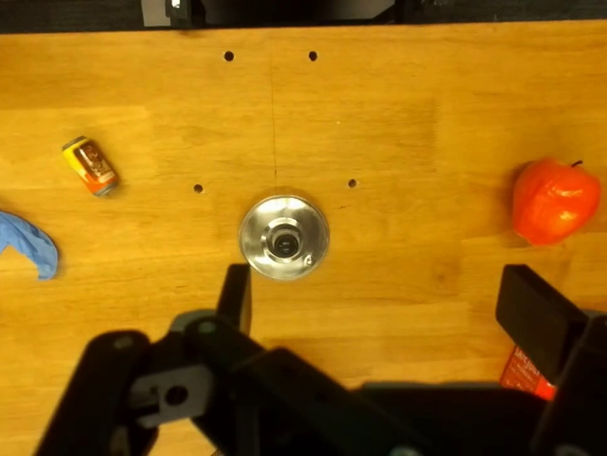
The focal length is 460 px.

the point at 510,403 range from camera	9.2 cm.
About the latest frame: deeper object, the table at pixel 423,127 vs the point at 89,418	The table at pixel 423,127.
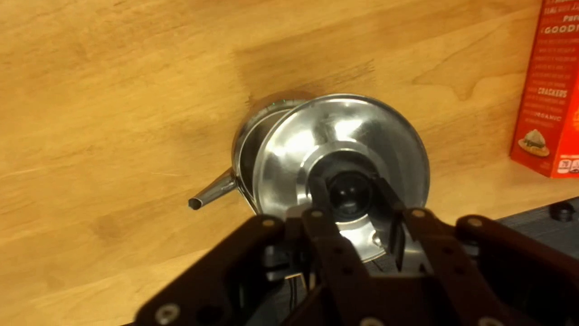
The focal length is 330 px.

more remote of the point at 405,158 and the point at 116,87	The point at 116,87.
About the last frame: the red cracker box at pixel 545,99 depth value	32.0 cm.
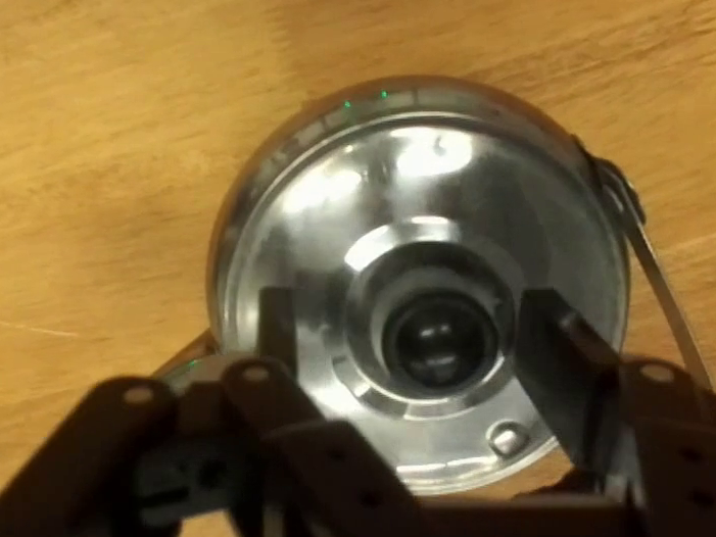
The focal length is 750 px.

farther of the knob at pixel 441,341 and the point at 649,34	The point at 649,34.
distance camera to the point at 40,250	25.4 cm.
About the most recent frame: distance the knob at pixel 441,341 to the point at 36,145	16.1 cm.
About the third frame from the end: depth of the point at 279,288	51.5 cm.
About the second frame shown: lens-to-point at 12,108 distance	33.1 cm.
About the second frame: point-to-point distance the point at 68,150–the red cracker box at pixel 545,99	48.0 cm.
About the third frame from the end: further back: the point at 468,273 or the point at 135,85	The point at 468,273.
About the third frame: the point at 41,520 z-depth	8.7 cm.
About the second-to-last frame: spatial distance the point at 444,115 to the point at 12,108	44.1 cm.
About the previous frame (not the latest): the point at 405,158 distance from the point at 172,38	25.1 cm.
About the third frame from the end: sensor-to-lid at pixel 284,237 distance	47.6 cm.
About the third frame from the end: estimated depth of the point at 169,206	47.9 cm.
